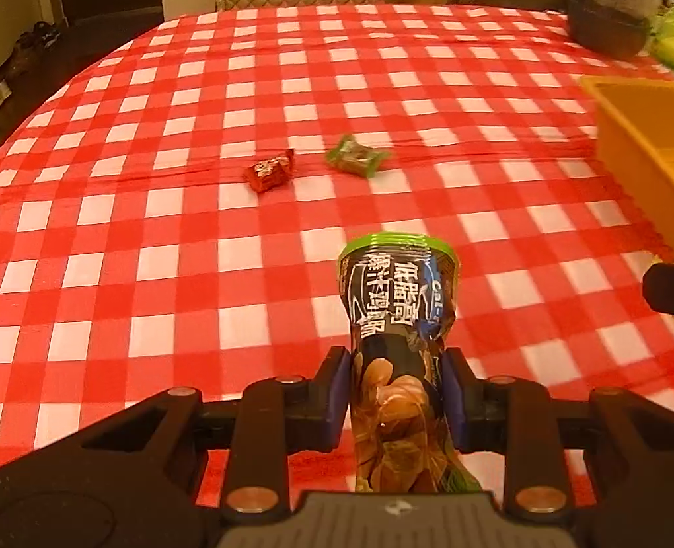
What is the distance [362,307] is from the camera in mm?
166

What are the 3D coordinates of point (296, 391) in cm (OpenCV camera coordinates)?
(-0.9, 2.6, 10.8)

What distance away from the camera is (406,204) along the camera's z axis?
0.338 m

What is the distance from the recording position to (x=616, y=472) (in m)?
0.067

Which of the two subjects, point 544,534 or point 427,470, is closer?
point 544,534

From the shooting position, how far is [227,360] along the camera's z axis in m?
0.258

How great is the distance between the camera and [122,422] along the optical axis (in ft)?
0.282

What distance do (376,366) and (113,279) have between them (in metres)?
0.218

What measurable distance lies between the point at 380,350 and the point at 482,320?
0.147 meters

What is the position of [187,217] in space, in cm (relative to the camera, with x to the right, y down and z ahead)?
(-10.4, -3.8, 32.9)

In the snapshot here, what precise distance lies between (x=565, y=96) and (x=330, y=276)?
34.5cm

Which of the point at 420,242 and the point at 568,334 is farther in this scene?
the point at 568,334

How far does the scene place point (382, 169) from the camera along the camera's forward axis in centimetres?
36.2

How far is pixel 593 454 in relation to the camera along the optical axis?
82 mm

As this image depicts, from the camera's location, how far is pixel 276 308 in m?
0.281

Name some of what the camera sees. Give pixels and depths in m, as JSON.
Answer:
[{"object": "dark snack pouch", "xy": [398, 342], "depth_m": 0.147}, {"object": "checked table", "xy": [212, 231], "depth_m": 0.321}]

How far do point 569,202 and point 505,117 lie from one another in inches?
4.82
